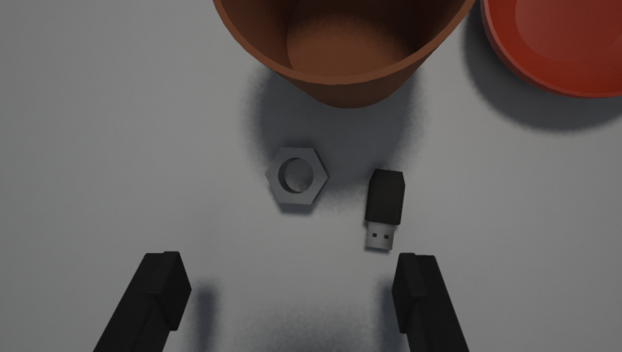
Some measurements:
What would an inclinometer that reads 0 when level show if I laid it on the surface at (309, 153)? ~0 deg
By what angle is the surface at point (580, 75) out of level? ~30 deg
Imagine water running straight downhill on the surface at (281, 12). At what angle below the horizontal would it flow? ~85 deg
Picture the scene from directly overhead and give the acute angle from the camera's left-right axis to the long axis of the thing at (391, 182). ~83 deg
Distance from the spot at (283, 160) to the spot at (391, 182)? ~5.0 cm
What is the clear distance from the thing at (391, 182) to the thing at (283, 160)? ~1.9 cm
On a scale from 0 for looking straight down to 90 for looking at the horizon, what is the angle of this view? ~9 deg
